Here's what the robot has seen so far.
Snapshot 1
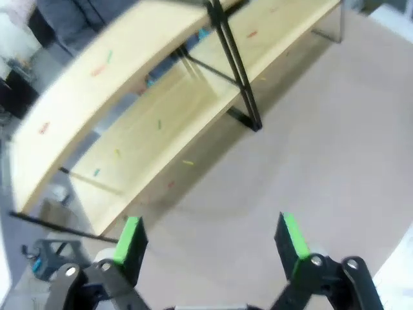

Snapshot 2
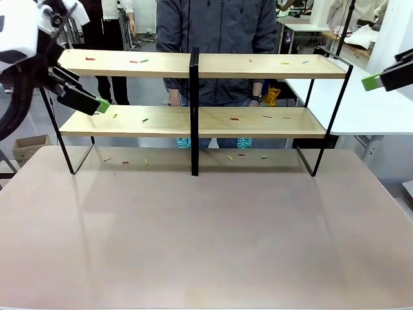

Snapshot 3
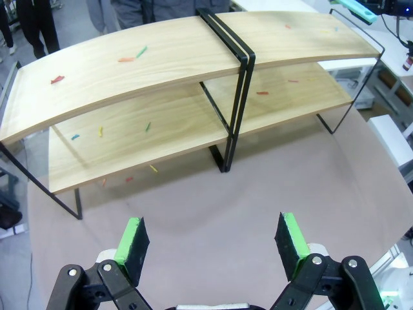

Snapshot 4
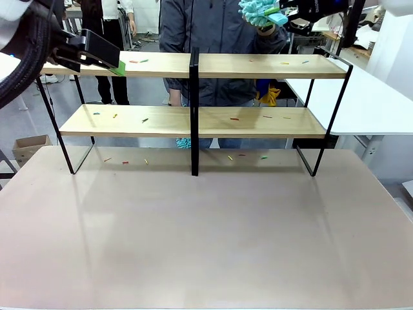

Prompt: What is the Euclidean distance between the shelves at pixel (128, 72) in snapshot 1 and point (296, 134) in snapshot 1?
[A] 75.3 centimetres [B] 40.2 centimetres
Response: [B] 40.2 centimetres

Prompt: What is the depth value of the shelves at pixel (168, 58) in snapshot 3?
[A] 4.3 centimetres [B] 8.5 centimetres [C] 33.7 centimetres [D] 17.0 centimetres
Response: [C] 33.7 centimetres

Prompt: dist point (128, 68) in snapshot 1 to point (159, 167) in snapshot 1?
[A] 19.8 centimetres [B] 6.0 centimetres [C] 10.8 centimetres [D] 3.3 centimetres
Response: [A] 19.8 centimetres

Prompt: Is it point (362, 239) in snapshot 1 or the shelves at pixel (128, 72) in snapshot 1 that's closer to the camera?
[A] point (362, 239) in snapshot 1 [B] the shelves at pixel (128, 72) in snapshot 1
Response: [B] the shelves at pixel (128, 72) in snapshot 1

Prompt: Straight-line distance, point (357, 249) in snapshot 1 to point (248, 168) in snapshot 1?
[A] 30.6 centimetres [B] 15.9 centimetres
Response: [A] 30.6 centimetres

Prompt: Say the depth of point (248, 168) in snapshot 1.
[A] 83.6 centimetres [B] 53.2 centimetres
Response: [B] 53.2 centimetres

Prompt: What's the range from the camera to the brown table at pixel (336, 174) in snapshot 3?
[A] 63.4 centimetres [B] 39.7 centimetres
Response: [A] 63.4 centimetres

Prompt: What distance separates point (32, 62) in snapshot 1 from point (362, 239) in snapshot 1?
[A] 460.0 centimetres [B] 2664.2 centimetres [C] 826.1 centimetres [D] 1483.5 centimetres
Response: [A] 460.0 centimetres

